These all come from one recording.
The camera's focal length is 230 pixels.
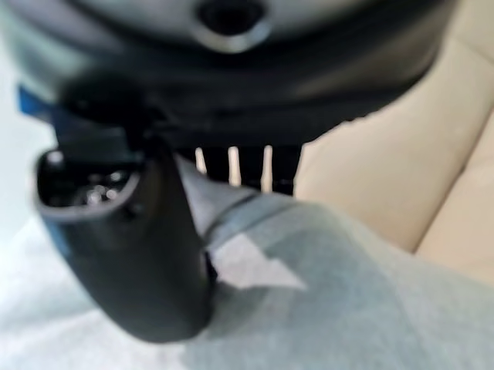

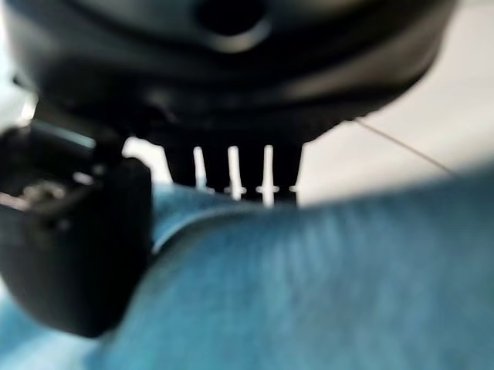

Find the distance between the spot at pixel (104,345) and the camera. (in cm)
about 6.7 cm

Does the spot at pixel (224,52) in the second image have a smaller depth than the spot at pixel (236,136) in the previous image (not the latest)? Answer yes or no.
yes

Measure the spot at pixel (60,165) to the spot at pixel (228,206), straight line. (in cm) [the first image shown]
about 6.7 cm

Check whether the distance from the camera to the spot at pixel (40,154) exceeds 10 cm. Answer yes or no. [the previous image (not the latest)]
no

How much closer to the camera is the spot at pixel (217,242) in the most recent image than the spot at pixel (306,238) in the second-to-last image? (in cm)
3.4 cm

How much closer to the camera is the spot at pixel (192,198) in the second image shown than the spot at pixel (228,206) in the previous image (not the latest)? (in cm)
2.3 cm

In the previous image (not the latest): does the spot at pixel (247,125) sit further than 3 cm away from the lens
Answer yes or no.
yes

